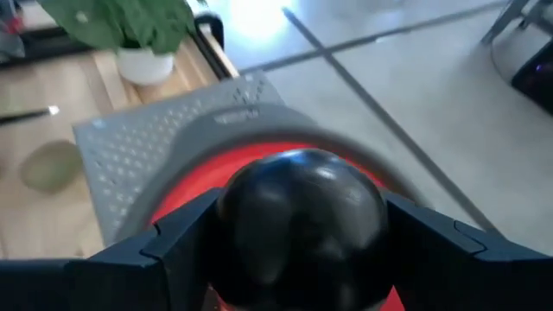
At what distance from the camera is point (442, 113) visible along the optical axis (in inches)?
68.12

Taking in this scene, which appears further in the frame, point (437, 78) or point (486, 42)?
point (486, 42)

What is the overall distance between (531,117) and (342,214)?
2.425m

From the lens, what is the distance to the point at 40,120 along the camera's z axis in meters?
0.425

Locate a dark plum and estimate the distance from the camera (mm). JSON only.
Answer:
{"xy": [301, 226], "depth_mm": 73}

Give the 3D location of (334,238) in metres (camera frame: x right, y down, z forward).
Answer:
(0.015, 0.022, 0.072)

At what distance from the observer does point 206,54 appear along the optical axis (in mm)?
546

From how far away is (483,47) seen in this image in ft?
7.202

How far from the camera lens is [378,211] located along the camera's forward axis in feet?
0.265

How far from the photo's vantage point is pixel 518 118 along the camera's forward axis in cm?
179.5

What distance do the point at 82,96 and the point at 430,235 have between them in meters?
0.541

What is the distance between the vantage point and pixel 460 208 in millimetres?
1382

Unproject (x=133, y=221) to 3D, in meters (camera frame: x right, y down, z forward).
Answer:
(-0.079, 0.038, 0.157)

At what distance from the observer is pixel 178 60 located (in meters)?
0.534

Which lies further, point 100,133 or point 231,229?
point 100,133

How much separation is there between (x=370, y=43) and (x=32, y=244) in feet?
7.116

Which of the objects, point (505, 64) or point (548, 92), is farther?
point (505, 64)

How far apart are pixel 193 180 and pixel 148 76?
35.0 centimetres
